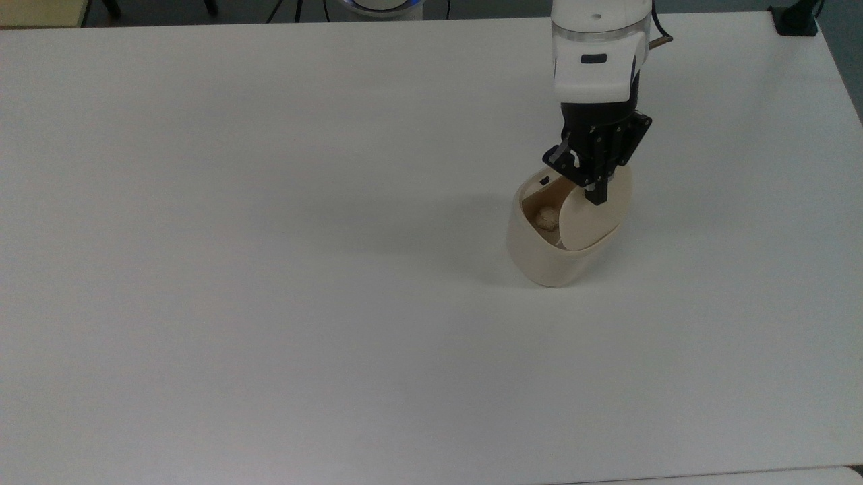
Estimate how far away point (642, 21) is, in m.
0.519
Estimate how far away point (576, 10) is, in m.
0.514
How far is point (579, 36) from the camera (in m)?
0.524
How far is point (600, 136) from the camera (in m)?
0.614
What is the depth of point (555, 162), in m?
0.622
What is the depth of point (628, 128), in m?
0.652
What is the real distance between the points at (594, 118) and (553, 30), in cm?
9.3
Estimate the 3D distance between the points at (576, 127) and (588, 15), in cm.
12.3
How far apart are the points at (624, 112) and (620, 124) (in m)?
0.049
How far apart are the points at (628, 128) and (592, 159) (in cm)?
5.6
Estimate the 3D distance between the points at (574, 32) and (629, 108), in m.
0.105
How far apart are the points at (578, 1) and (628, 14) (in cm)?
4.4
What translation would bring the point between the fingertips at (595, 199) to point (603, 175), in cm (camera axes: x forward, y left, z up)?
-3.5, 0.1, 2.4
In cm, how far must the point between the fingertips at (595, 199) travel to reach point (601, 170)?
4.6
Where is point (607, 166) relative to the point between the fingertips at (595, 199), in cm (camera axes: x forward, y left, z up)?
-4.4, 0.0, 3.3
